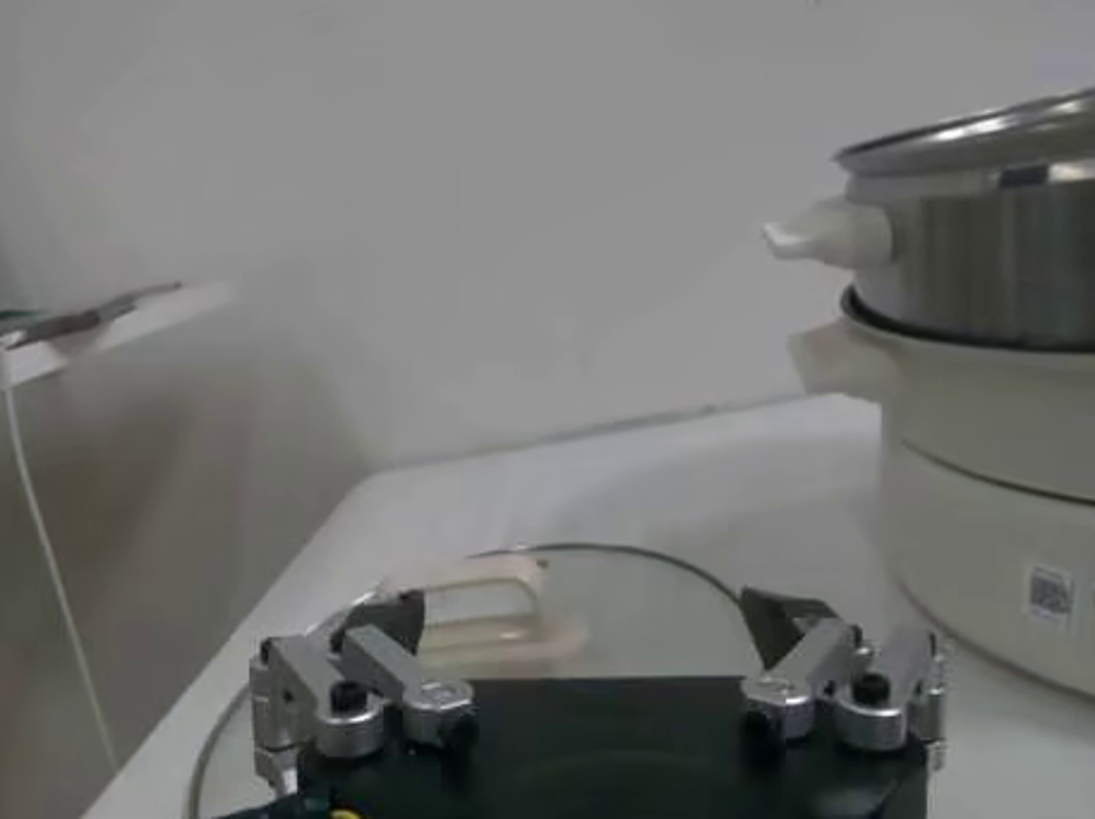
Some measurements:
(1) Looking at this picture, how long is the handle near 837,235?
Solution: 54 millimetres
